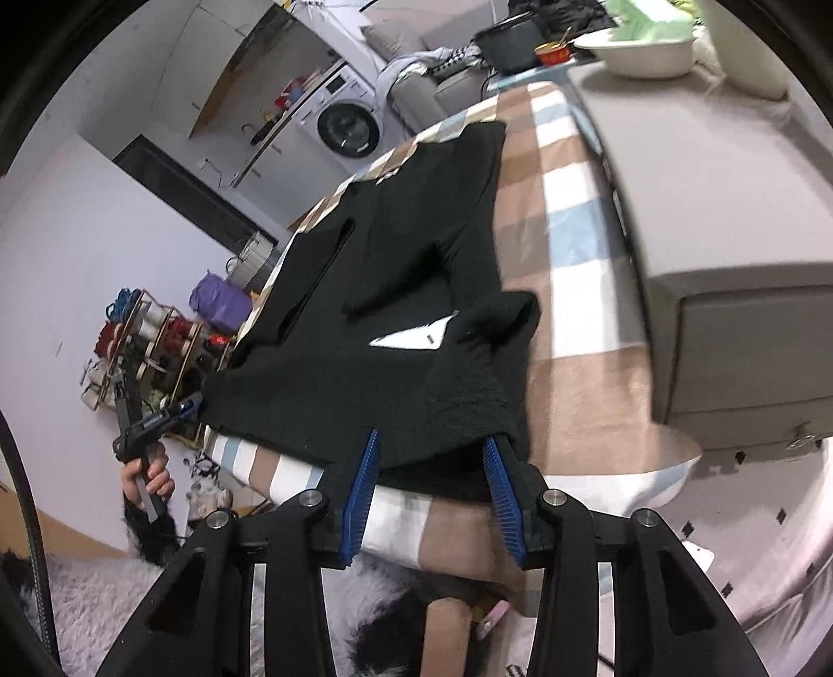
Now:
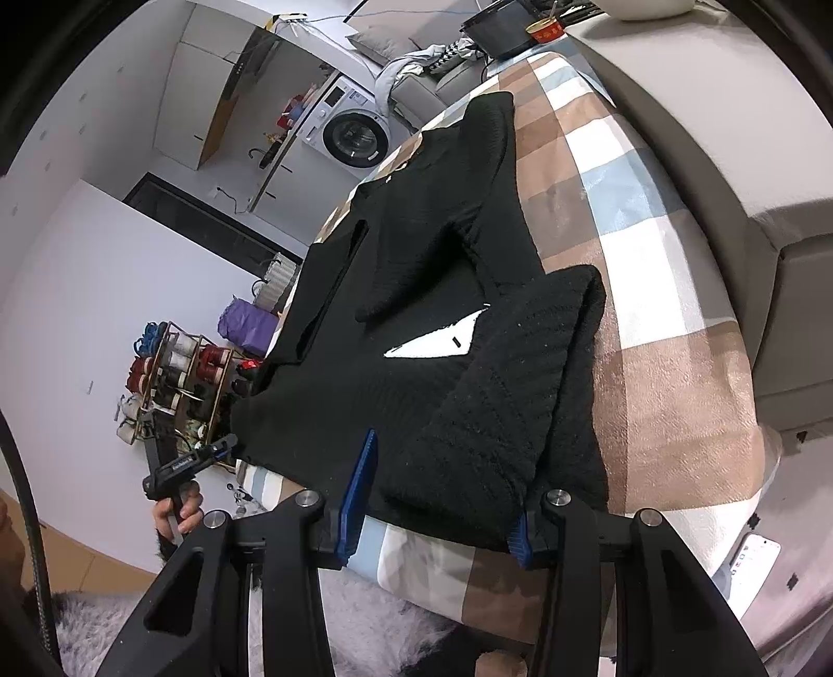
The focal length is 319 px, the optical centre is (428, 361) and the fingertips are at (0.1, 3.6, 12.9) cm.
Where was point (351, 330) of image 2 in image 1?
[335, 320]
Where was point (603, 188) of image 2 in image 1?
[563, 228]
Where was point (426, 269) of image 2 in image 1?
[408, 275]
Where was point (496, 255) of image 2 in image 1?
[468, 273]
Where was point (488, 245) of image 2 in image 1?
[463, 263]
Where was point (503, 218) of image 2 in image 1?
[478, 241]
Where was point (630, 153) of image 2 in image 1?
[593, 201]
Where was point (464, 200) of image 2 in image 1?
[447, 218]
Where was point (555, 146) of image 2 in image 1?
[534, 182]
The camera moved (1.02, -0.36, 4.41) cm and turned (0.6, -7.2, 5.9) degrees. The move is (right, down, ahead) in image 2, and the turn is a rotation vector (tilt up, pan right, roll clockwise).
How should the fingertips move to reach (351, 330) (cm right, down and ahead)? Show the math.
In image 1: (335, 320)
Lens distortion: too large to triangulate
Depth by eye ~ 29.1 cm
Right of the camera ~ -7.2 cm
Down from the camera ~ -2.8 cm
From the fingertips = (right, down, depth) - fingertips = (-7.2, -2.8, 29.1) - (0.1, 3.6, 12.9) = (-7.3, -6.4, 16.2) cm
Between the fingers? no
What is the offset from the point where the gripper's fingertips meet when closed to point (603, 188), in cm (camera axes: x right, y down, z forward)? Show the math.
In image 1: (563, 228)
Lens distortion: too large to triangulate
Depth by eye ~ 14.6 cm
Right of the camera ~ 10.2 cm
Down from the camera ~ -10.1 cm
From the fingertips = (right, down, depth) - fingertips = (10.2, -10.1, 14.6) - (0.1, 3.6, 12.9) = (10.1, -13.7, 1.7) cm
Between the fingers? no
